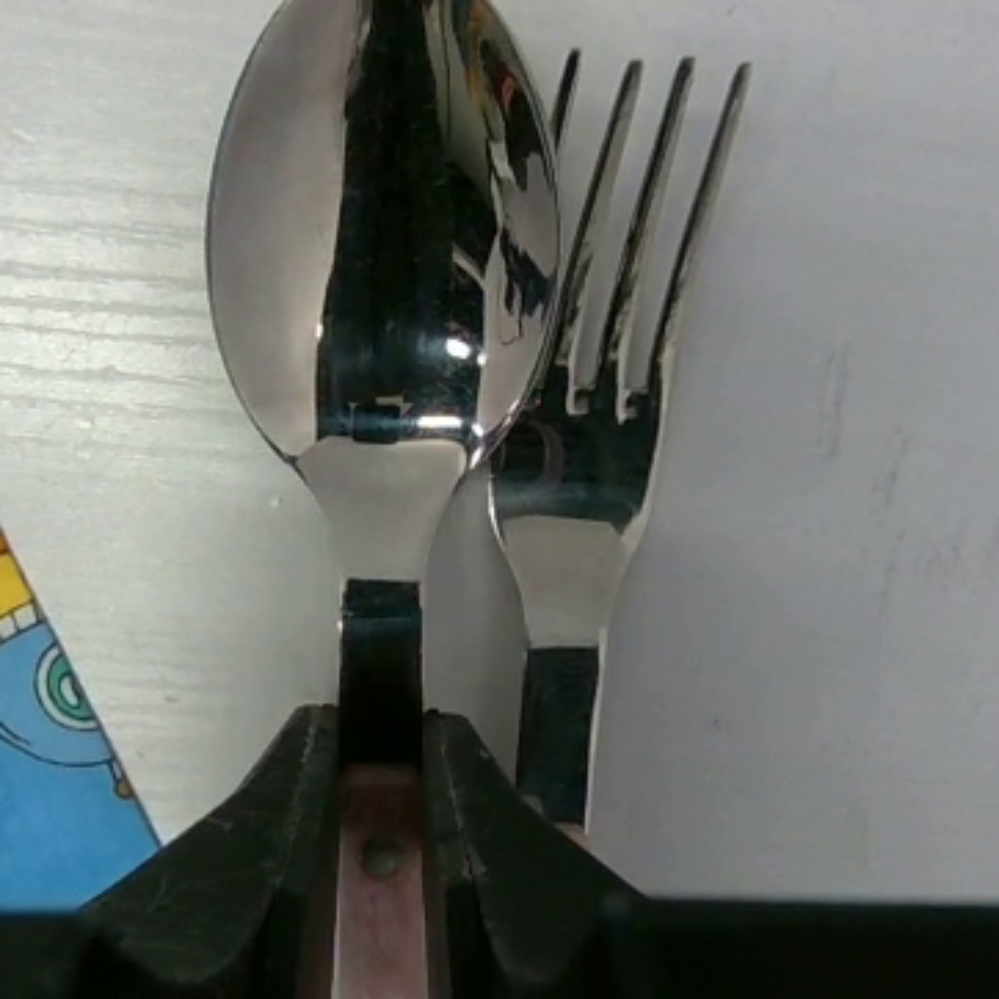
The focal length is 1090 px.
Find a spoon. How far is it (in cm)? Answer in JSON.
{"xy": [384, 211], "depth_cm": 12.1}
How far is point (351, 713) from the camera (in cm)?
13.4
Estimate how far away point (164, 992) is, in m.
0.042
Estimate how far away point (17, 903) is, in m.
0.160
